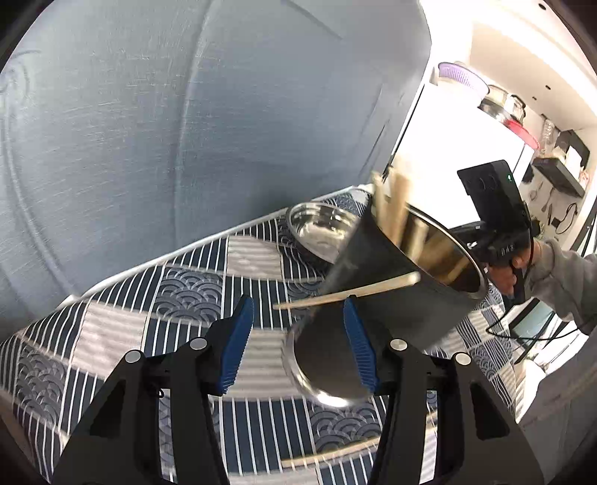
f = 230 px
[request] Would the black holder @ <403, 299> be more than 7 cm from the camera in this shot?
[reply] yep
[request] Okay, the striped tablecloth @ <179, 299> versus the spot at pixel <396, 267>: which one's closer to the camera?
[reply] spot at pixel <396, 267>
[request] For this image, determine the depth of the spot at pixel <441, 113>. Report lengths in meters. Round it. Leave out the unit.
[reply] 0.62
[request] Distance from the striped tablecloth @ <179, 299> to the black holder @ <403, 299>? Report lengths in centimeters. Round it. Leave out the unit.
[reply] 22
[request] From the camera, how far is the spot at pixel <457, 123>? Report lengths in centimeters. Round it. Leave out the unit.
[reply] 60
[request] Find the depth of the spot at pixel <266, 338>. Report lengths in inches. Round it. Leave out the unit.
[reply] 9
